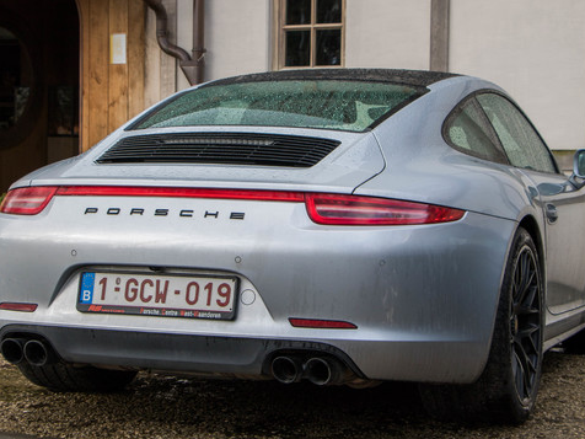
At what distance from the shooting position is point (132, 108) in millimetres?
9424

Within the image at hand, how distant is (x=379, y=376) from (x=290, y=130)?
892mm

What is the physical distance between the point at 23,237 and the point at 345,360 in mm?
1112

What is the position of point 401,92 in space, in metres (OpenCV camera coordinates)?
(0.40, -0.46, 3.72)

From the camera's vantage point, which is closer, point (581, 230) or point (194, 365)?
point (194, 365)

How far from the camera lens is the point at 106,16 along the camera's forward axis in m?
9.55

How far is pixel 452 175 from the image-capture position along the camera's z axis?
325 cm

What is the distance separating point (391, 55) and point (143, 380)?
16.1 feet

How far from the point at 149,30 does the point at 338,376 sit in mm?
6920

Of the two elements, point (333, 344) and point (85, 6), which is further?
point (85, 6)

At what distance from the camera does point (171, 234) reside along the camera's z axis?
10.0 ft

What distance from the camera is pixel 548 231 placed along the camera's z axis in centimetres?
400

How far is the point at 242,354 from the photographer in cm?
300

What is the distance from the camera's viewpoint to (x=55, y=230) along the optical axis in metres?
3.20

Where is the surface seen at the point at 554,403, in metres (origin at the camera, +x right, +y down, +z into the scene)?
(1.03, 0.73, 4.02)

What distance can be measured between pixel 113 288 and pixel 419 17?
586 centimetres

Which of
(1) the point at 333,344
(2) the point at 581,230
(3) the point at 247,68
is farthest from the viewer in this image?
(3) the point at 247,68

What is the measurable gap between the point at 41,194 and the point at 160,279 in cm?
56

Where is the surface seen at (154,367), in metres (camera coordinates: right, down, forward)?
(-0.43, 0.46, 3.13)

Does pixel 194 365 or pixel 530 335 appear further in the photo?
pixel 530 335

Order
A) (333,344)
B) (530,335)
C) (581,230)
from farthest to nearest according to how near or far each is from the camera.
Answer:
(581,230) > (530,335) > (333,344)

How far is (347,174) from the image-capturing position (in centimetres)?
306

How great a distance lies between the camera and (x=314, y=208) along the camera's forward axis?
2975mm
